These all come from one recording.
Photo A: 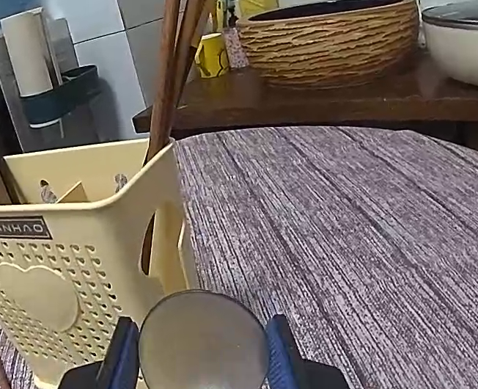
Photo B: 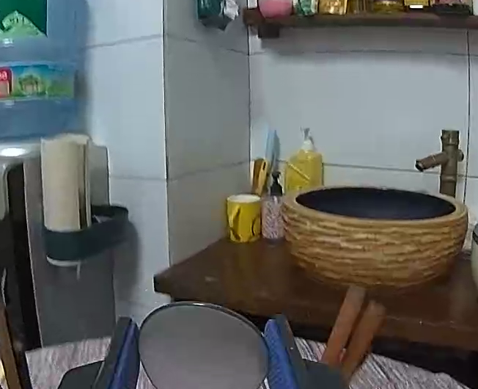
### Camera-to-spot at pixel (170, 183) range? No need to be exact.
0.93 m

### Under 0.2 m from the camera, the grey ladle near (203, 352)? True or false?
true

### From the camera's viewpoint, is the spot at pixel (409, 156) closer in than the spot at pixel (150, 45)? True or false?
false

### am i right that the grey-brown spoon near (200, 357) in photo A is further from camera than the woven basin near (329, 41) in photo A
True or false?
false

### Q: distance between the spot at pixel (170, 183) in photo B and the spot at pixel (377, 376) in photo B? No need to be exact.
0.57 m

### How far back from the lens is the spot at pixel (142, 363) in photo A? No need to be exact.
0.11 m

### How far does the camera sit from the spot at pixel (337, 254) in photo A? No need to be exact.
0.37 m

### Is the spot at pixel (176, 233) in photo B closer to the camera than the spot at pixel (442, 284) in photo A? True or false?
false

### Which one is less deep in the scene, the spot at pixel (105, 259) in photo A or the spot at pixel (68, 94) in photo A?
the spot at pixel (105, 259) in photo A

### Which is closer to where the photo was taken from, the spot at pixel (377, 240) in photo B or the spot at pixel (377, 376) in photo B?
the spot at pixel (377, 376) in photo B

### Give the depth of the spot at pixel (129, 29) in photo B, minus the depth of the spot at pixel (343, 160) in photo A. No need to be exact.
0.36 m

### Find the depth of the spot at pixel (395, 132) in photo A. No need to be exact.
0.57 m

